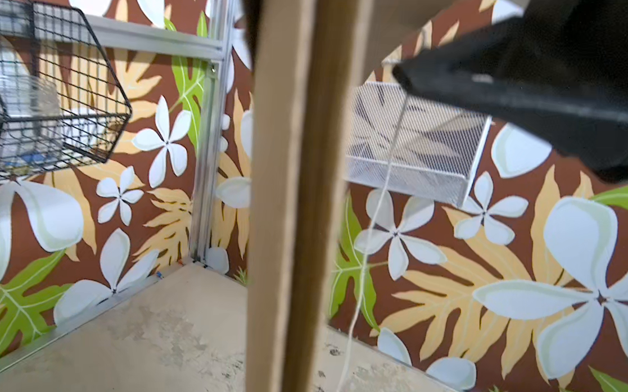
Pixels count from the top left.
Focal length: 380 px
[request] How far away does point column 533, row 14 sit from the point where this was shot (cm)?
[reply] 17.8 cm
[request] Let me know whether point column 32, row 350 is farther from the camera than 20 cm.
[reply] yes
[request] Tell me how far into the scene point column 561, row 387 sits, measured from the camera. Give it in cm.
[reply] 61.1 cm
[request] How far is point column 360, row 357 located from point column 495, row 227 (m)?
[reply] 0.271 m
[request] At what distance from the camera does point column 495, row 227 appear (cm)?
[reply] 60.1 cm
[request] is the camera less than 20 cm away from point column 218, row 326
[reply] no
